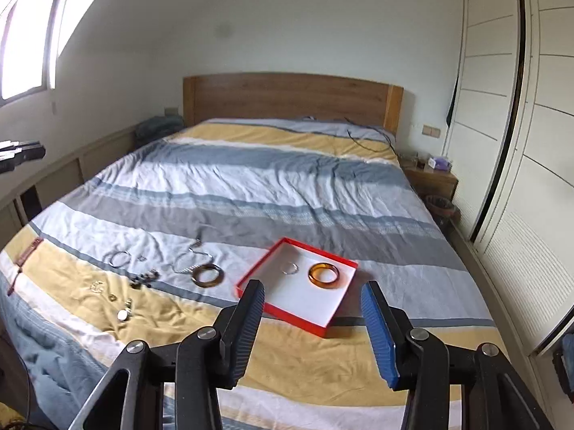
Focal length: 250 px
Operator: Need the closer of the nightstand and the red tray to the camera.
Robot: red tray
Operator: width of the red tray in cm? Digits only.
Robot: 21.1
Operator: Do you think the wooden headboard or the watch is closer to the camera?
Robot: watch
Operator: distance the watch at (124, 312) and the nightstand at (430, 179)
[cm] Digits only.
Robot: 189.5
